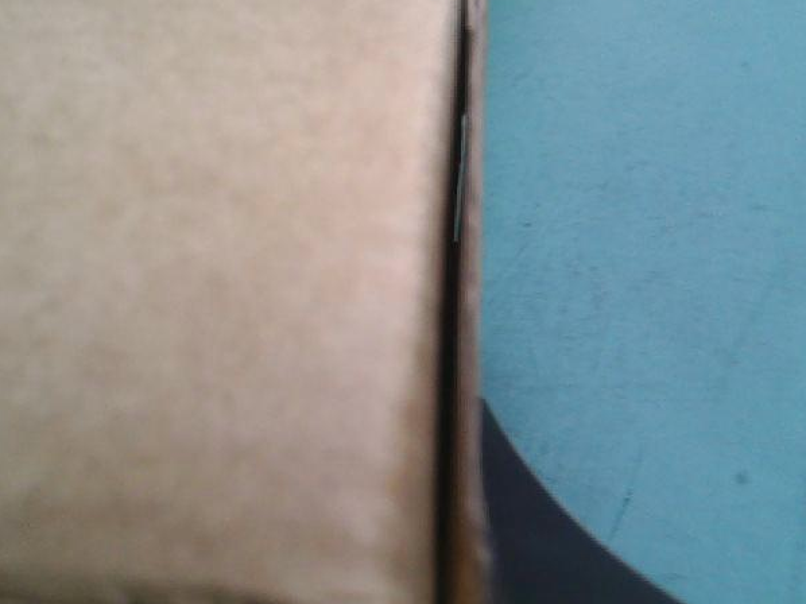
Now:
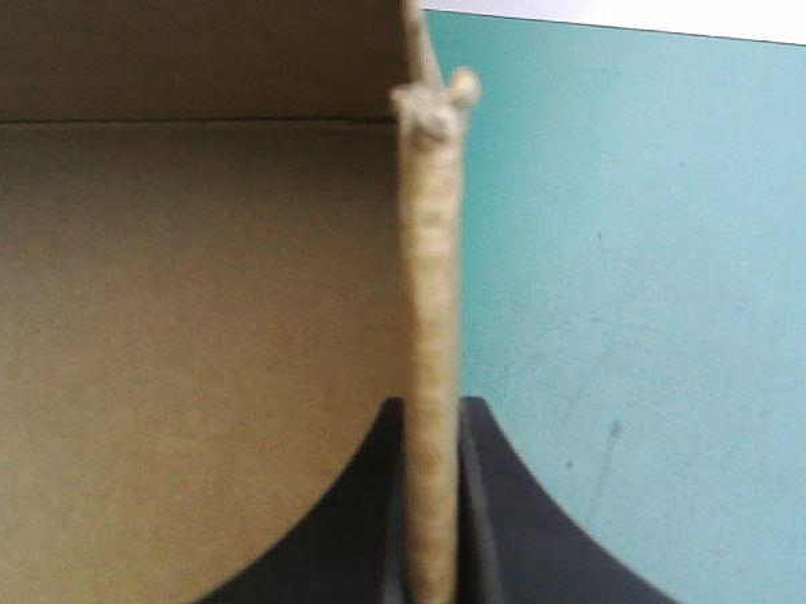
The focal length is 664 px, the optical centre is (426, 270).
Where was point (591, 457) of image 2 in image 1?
[782, 462]
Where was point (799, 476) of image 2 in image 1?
out of view
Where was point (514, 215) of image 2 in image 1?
[584, 38]
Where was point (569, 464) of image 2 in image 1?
[740, 477]
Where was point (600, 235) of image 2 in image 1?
[741, 65]
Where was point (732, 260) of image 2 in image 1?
out of view
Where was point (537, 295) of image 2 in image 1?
[640, 171]
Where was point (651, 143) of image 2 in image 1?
out of view
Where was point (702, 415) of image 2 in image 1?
out of view
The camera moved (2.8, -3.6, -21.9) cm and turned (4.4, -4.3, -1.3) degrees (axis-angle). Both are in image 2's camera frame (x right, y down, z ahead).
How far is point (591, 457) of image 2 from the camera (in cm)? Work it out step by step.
Same point in image 1: (782, 462)
Lens distortion: small
With the camera's turn undone = (782, 462) rotated by (-4.4, 4.3, 1.3) degrees = (854, 538)
Parallax in x = 854 − 591 = 263 px
Pixels from centre = 854 − 426 = 428 px
Depth = (focal length × move right − pixels from centre × move ahead) / parallax = (664 × 2.8 − 428 × (-21.9)) / 263 = (1859.2 − (-9373.2)) / 263 = 11232.4 / 263 = 42.7 cm
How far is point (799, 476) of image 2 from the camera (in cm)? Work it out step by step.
Same point in image 1: out of view, so can't triangulate
Depth by eye ≈ 40.2 cm
